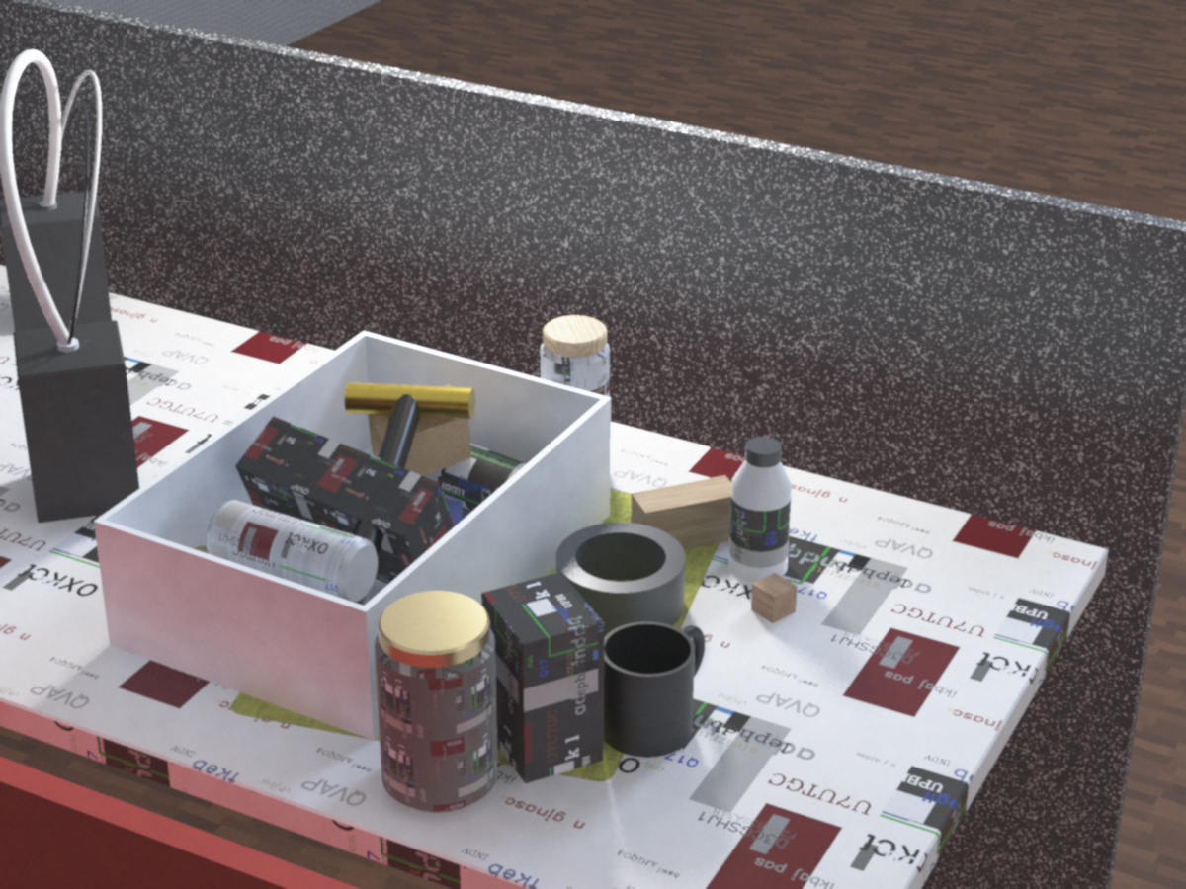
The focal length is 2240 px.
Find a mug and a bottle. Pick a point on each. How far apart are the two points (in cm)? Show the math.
Mug: pixel (650, 686), depth ≈ 168.2 cm
Bottle: pixel (760, 513), depth ≈ 189.1 cm
Gap in the image plane ≈ 15.8 cm
Depth gap = 189.1 − 168.2 = 20.9 cm
Total distance = √(gap in the image plane² + depth gap²) = √(15.8² + 20.9²) = 26.2 cm
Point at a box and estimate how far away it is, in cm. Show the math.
Pixel: (547, 677)
Edge pixels: (539, 578), (560, 773)
Size in the image = √((560 − 539)² + (773 − 578)²) = 196 px
Real size ≈ 14.8 cm
Distance = focal length × real size ÷ size in the image = 2240 × 14.8 ÷ 196 = 169.1 cm
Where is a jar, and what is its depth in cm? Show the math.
Pixel: (436, 700)
Edge pixels: (433, 591), (439, 811)
Size in the image = √((439 − 433)² + (811 − 591)²) = 220 px
Real size ≈ 16.2 cm
Distance = focal length × real size ÷ size in the image = 2240 × 16.2 ÷ 220 = 164.9 cm
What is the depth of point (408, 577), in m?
1.72
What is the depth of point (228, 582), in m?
1.73
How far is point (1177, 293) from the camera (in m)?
2.03
